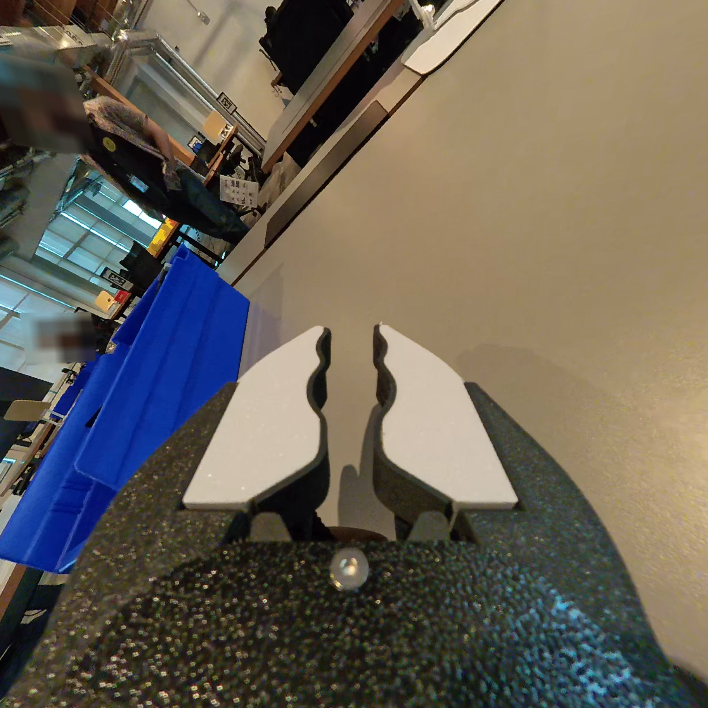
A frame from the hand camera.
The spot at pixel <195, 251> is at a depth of 494.7 cm.
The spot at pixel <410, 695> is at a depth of 3.8 cm.
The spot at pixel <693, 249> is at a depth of 11.3 cm.
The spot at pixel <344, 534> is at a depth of 15.6 cm.
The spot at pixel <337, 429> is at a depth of 19.8 cm.
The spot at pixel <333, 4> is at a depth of 240.4 cm.
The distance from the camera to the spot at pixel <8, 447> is 429.4 cm.
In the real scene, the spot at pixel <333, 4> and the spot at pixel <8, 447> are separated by 637.2 cm, point to point.
